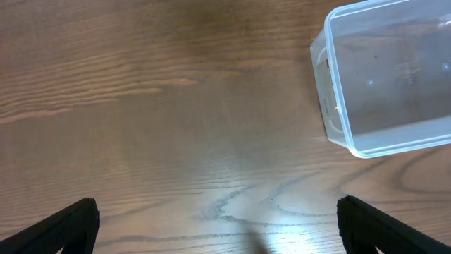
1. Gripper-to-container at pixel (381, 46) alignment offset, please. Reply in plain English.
0.247 m right and 0.028 m up in the end effector's frame.
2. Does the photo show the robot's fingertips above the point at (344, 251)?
Yes.
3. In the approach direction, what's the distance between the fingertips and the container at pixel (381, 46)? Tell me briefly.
Estimated 0.312 m.
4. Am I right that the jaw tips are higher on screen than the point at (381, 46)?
No.
